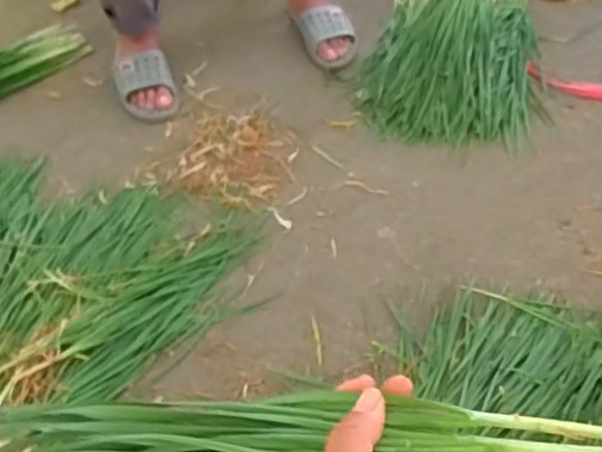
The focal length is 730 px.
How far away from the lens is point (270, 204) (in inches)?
48.46

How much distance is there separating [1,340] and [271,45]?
2.612 ft

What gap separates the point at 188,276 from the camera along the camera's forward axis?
1.141 metres

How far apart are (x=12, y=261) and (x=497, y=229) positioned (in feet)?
2.414

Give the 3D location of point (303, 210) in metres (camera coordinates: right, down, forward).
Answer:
(0.009, -0.024, 1.217)

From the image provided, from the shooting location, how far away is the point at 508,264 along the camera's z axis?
1.101 meters

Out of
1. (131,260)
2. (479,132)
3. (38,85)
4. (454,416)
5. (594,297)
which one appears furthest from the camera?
(38,85)

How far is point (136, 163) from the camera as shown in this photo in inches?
52.37

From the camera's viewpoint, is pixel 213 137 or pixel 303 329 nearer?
pixel 303 329

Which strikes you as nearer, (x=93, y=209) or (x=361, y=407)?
(x=361, y=407)

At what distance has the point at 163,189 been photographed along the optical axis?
1.268 meters

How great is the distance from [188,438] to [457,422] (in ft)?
0.448

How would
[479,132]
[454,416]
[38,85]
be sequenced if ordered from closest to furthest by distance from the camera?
1. [454,416]
2. [479,132]
3. [38,85]

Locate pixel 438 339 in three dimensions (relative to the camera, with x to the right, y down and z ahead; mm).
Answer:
(196, 161, 1013)

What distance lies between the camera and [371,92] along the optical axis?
1.397 m

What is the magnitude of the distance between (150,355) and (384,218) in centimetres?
41.4

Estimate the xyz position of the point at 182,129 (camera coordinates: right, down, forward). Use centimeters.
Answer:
(-20.0, -16.9, 137.3)

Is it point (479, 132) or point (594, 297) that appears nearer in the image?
point (594, 297)

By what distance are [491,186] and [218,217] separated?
0.456 m

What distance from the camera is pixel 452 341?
1006mm

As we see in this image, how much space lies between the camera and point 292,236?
3.868 feet

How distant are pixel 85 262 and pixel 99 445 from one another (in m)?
0.810

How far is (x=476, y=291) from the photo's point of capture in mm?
1068
